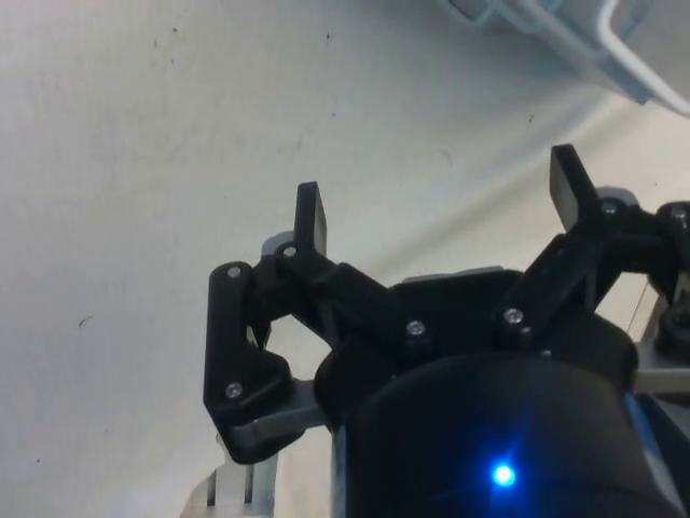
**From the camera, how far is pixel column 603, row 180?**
I'd estimate 0.604 m.

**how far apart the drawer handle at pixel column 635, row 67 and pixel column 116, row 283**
I get 0.448 m.

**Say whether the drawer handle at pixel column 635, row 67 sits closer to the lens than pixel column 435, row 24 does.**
yes

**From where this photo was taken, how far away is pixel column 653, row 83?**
That's 0.262 m.

